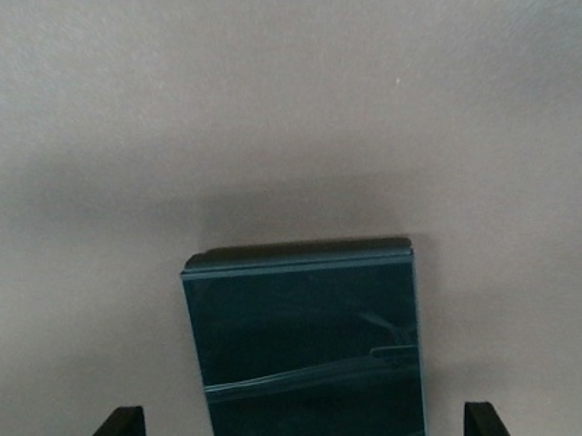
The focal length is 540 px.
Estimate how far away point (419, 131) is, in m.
0.161
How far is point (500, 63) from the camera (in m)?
0.154
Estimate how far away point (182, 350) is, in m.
0.187
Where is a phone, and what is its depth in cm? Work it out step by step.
Pixel: (306, 362)
Edge pixels: (201, 375), (419, 359)
Size in the image = √((419 − 201)² + (375 − 359)²) = 219 px
Actual size ≈ 6.7 cm
Depth = focal length × actual size ÷ size in the image = 540 × 6.7 ÷ 219 = 16.5 cm
